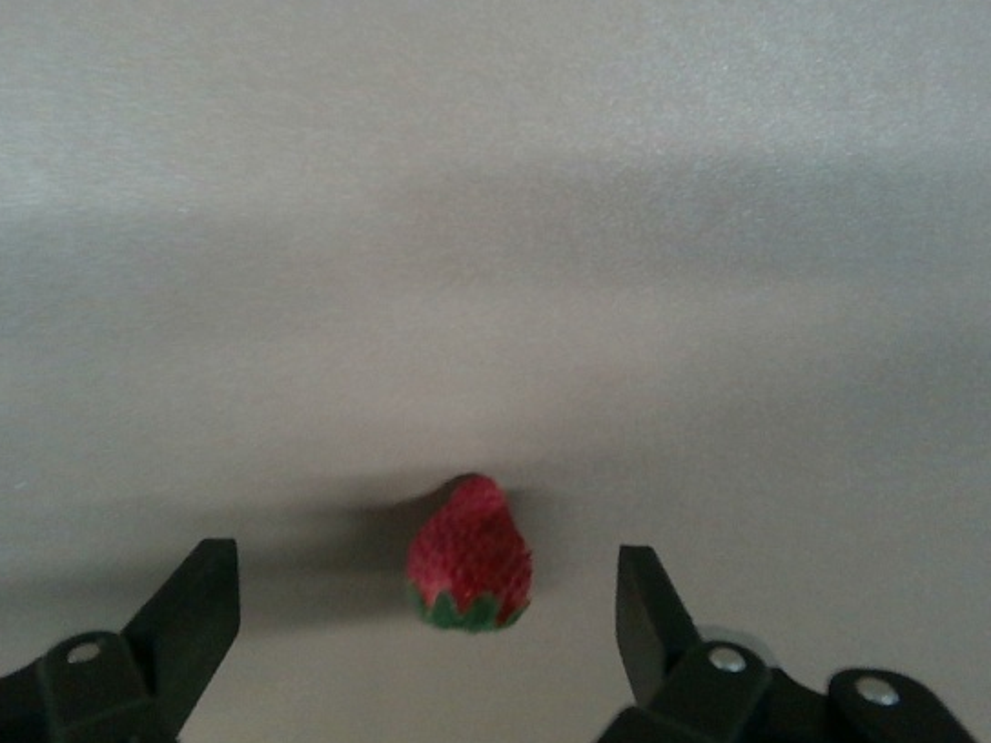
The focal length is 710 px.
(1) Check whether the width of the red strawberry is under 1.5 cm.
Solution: No.
